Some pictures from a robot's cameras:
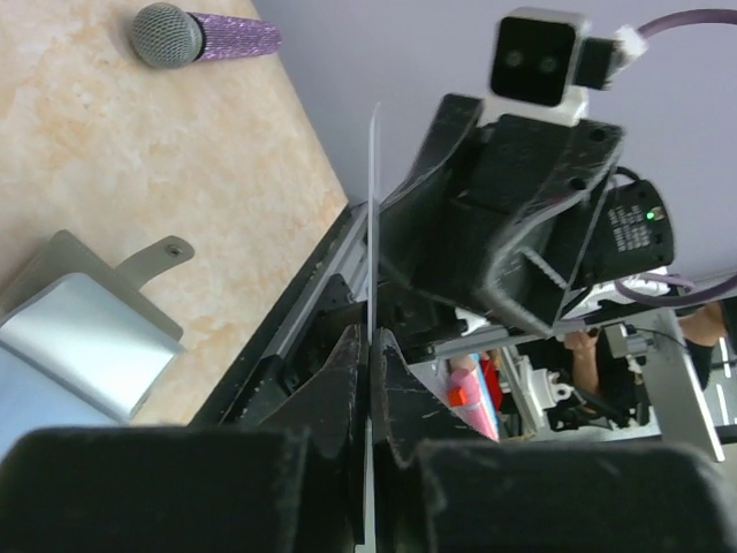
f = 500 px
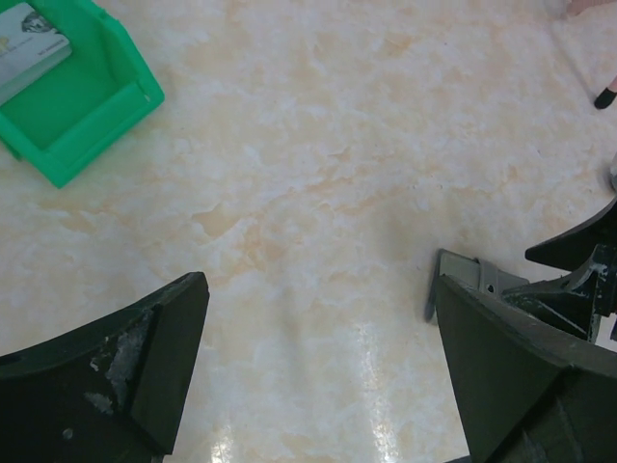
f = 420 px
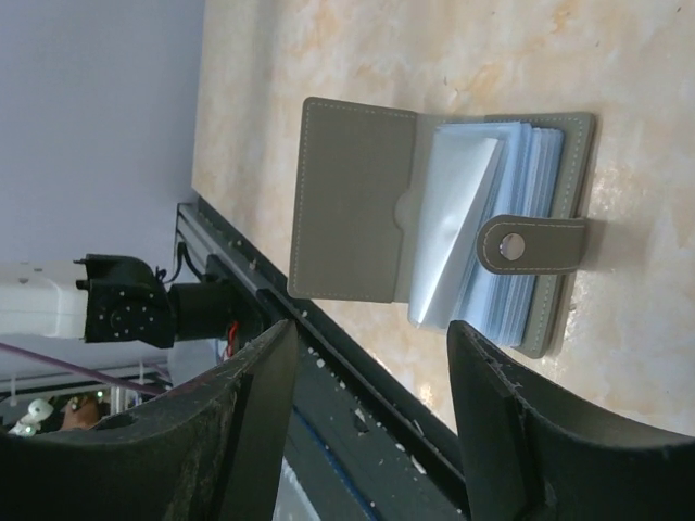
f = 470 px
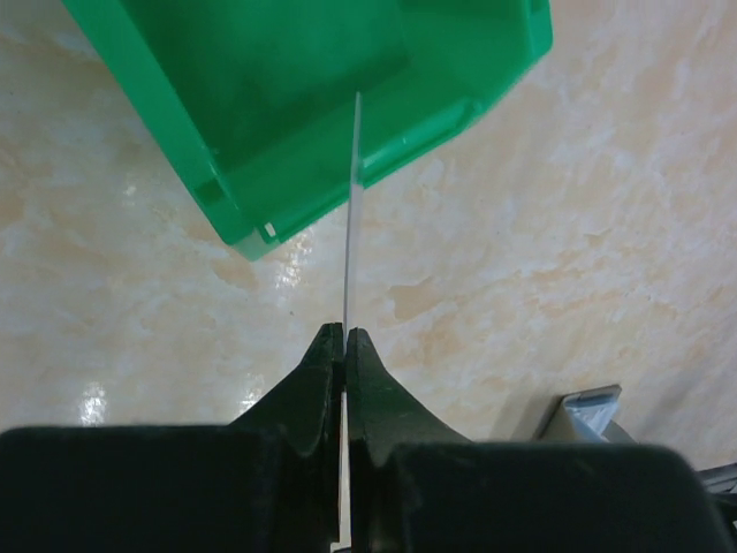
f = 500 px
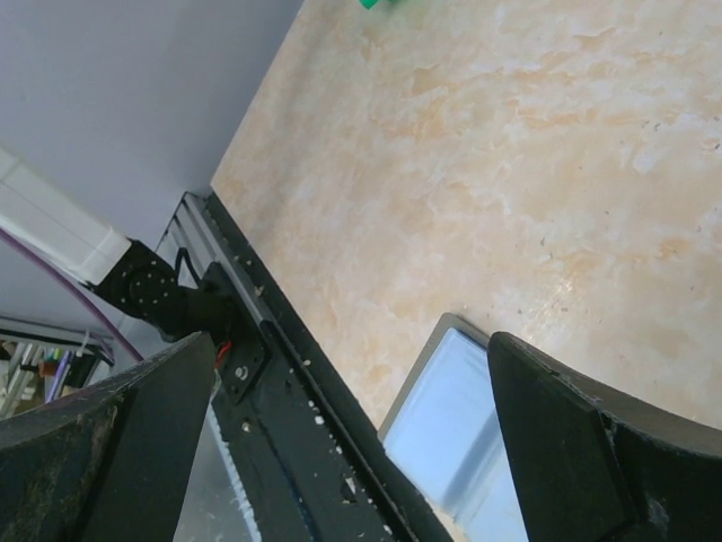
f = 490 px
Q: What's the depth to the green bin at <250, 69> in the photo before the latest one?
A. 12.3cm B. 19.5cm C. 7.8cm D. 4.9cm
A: B
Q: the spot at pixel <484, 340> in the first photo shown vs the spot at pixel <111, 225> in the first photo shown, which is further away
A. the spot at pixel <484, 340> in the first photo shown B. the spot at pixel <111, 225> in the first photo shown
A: A
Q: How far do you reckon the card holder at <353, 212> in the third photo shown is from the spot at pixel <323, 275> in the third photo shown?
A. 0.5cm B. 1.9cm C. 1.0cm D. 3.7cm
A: D
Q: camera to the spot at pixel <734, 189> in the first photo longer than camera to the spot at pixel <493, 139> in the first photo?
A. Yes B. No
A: A
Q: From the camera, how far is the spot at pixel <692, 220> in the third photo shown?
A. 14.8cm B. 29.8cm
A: A
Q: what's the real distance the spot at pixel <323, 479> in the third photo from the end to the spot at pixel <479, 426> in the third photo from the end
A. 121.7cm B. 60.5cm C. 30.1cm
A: C
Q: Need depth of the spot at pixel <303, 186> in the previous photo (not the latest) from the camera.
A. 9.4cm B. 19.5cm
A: B
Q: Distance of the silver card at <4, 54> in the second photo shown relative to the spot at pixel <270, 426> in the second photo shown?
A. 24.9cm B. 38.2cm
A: B
